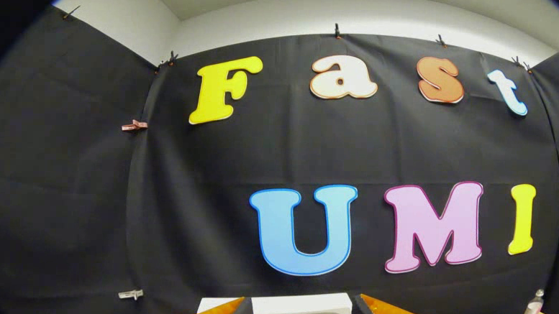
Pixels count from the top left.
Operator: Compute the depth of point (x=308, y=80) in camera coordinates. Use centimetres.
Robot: ~81.0 cm.
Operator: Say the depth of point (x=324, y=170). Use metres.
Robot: ~0.694 m.
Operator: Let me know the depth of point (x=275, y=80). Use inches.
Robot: ~32.9 in.
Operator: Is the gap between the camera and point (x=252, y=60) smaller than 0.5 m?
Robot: No.
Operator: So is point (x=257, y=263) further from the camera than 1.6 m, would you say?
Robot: No.
